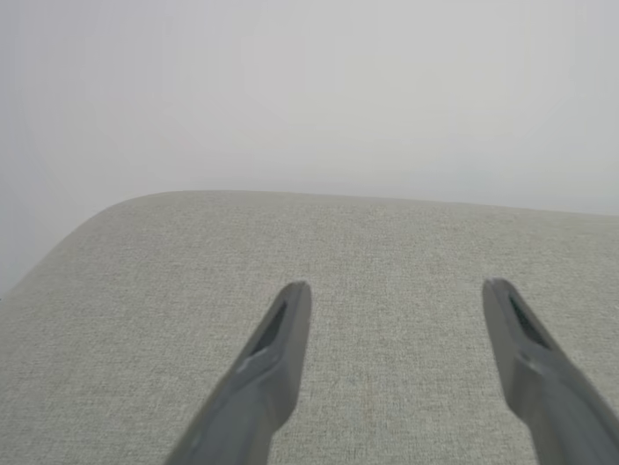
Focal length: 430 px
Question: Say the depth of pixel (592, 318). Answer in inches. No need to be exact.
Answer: Approximately 10 in

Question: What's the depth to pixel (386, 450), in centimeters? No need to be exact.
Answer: Approximately 20 cm

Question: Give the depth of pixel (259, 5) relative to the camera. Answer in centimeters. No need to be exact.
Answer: Approximately 46 cm

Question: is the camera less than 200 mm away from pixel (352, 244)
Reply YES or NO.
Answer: NO

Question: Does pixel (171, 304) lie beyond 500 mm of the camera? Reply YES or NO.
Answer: NO

